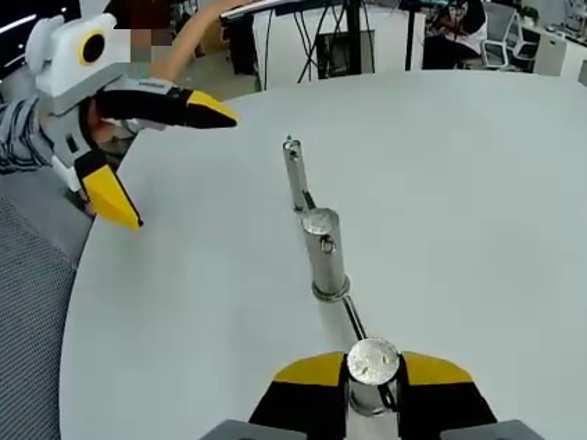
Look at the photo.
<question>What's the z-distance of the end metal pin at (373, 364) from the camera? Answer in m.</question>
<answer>0.101</answer>
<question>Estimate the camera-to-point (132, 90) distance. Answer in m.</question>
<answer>0.205</answer>
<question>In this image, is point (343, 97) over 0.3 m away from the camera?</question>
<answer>Yes.</answer>
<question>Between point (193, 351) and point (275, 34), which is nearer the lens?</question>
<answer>point (193, 351)</answer>
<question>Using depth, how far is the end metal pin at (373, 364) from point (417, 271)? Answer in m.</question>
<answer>0.110</answer>
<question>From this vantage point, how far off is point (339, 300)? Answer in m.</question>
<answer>0.186</answer>
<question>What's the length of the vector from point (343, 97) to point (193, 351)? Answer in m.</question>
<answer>0.403</answer>
